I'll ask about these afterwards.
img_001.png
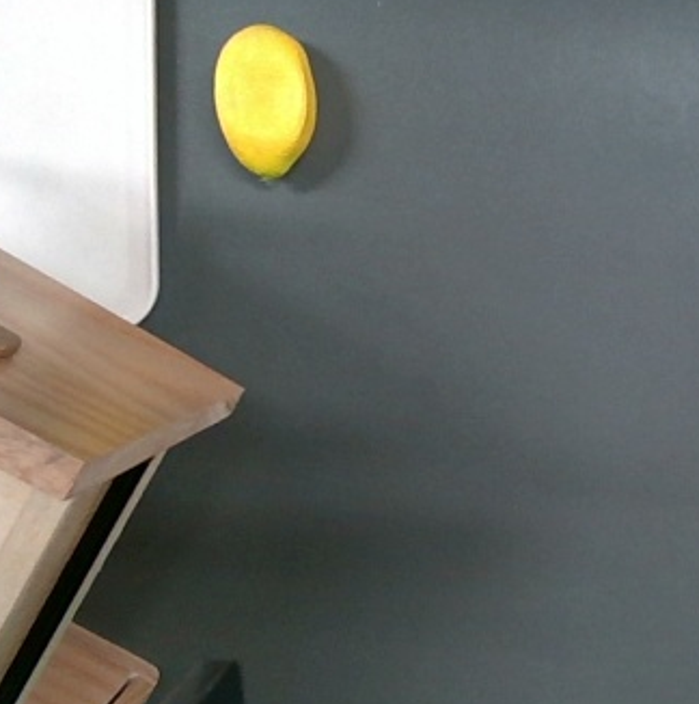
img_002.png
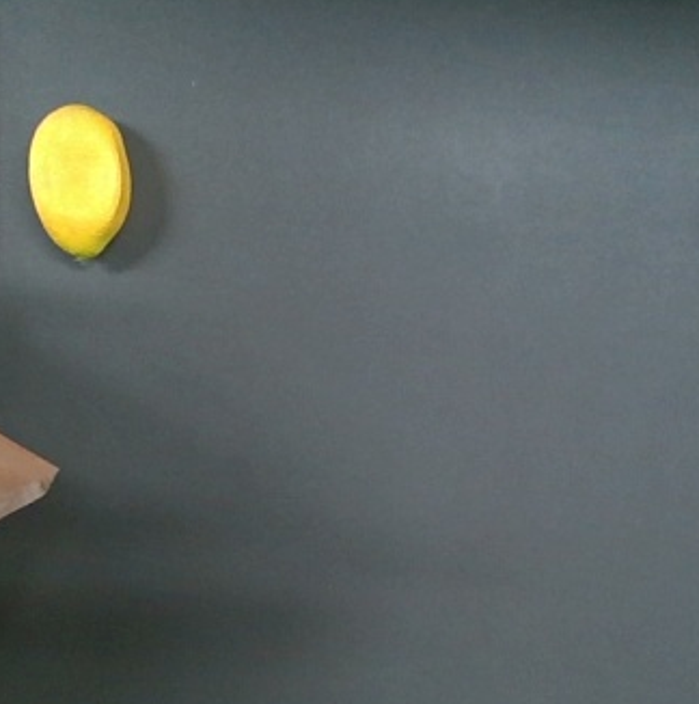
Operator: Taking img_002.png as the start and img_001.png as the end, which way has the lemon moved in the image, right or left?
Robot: Right.
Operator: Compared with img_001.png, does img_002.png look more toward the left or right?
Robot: Right.
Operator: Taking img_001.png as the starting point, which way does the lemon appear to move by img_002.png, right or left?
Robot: Left.
